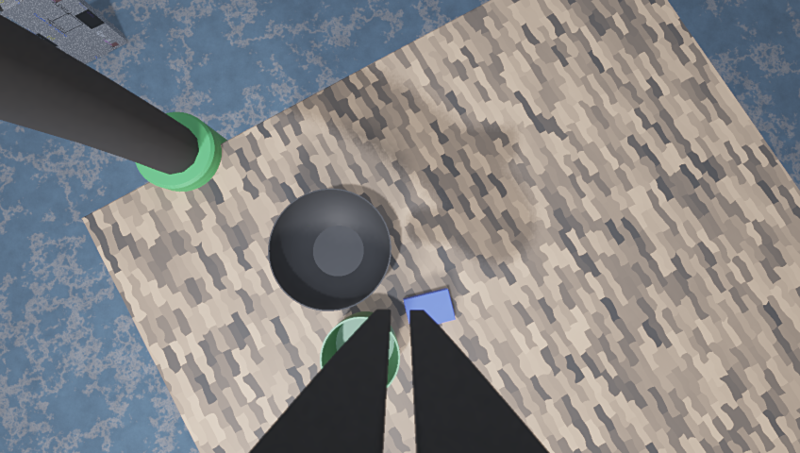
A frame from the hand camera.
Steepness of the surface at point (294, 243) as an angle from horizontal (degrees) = 48
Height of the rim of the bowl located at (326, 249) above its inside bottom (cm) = 5.6
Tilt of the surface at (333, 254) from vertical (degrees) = 90
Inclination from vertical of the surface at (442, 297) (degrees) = 90
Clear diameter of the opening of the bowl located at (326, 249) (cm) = 12.0
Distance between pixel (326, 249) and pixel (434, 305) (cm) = 13.8
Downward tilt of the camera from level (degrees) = 84
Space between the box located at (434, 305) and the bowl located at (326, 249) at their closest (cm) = 3.8
